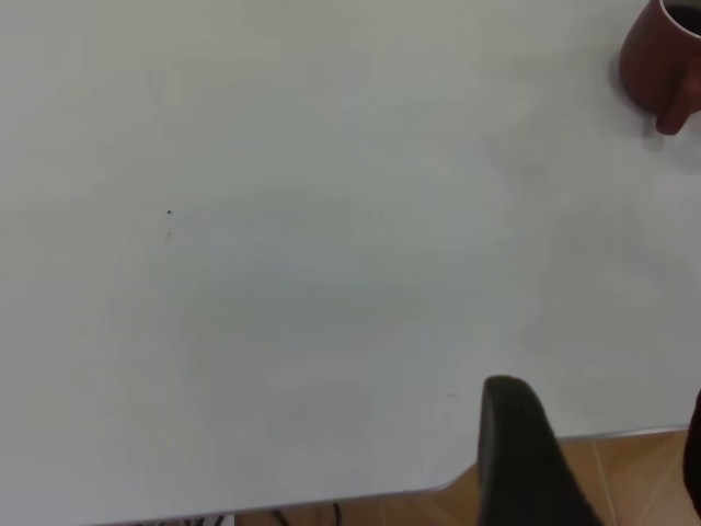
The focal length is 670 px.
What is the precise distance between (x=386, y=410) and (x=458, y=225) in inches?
6.35

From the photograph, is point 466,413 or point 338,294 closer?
point 466,413

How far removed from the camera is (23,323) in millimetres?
496

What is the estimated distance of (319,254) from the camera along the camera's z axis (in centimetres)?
52.3

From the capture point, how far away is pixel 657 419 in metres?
0.469

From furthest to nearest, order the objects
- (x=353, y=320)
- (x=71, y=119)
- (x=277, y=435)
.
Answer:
(x=71, y=119), (x=353, y=320), (x=277, y=435)

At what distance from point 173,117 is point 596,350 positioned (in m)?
0.391

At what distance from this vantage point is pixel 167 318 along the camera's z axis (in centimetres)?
49.8

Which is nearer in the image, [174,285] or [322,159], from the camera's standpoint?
[174,285]

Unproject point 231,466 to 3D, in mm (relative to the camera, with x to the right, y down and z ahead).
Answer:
(-85, 131, 453)

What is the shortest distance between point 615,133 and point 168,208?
1.243 ft

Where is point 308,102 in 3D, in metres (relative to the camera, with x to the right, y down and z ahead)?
(-0.043, -0.148, 0.588)

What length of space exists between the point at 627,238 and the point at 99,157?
432mm

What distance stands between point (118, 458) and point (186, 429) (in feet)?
0.155

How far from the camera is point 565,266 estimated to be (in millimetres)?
520

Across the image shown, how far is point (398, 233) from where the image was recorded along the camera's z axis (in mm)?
532

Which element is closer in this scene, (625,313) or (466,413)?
(466,413)

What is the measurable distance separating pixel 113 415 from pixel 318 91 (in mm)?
317

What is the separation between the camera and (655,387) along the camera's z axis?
0.479 meters

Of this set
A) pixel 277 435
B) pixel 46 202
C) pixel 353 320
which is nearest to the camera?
pixel 277 435

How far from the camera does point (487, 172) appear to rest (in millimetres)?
557

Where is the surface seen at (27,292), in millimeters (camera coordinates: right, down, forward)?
(-247, 16, 507)

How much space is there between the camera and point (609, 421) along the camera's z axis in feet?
1.535
